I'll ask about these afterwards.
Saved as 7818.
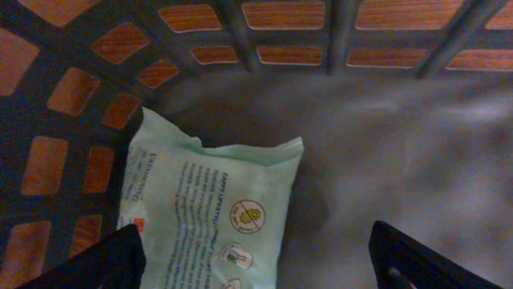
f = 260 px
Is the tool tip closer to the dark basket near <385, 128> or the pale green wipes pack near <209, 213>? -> The pale green wipes pack
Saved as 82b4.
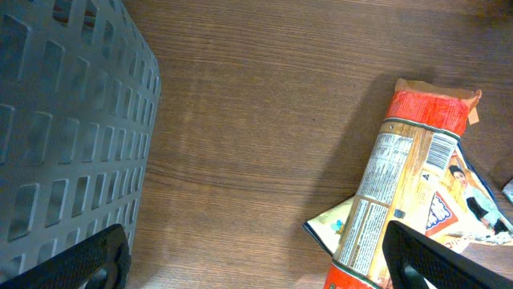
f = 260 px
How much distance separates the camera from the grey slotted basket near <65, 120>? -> 16.7 centimeters
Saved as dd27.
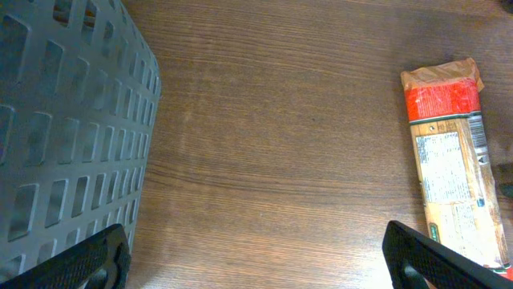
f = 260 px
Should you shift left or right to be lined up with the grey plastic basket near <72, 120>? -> Left
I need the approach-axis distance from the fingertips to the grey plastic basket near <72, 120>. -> 9.3 centimeters
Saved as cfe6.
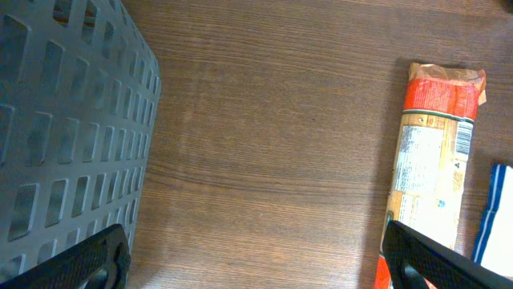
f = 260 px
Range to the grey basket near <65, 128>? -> 16.8 centimeters
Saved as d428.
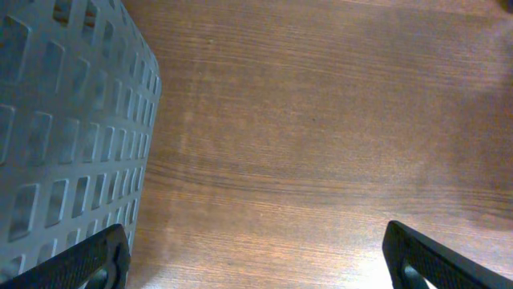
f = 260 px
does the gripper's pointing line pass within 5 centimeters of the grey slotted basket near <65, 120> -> No
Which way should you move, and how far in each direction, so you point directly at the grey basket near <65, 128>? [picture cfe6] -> Left by 12.5 centimeters / up by 0.8 centimeters
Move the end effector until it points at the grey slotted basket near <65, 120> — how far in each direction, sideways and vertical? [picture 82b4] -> Left by 12.4 centimeters / up by 1.3 centimeters
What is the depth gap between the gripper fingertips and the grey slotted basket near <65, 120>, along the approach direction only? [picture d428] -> 8.6 centimeters
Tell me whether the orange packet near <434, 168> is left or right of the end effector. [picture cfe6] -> Right
